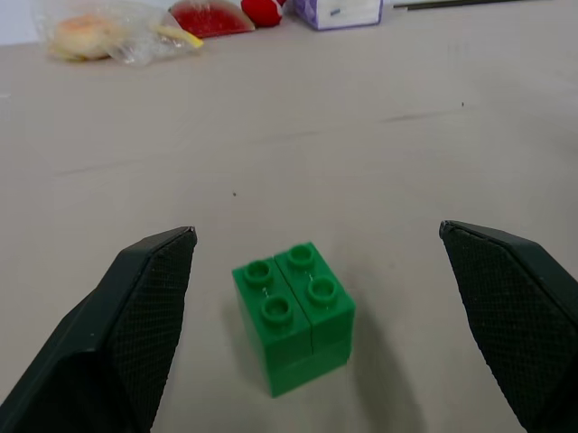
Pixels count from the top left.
Measured from the camera, the farther of the surface at 414,402 and the surface at 149,301 is the surface at 414,402.
For the surface at 508,290 versus the green cube near 294,316, the deeper object is the green cube near 294,316.
From the surface at 508,290 to the green cube near 294,316 it is 63 millimeters.
